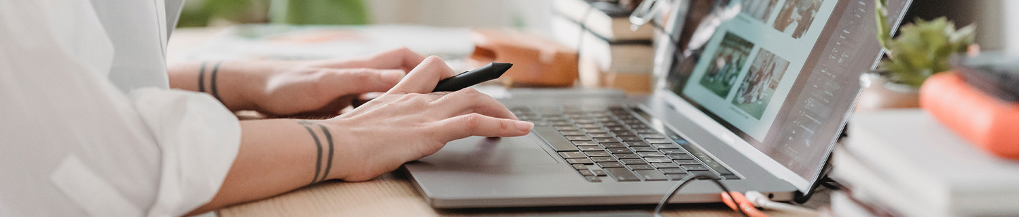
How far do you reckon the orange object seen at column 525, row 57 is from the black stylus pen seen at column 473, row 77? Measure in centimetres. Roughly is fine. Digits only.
29
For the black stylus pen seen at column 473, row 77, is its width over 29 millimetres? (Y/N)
N
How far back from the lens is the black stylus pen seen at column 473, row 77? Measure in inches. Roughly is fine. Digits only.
36
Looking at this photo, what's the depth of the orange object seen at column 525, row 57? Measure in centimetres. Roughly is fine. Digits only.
120
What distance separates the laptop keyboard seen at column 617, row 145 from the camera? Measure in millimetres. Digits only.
910
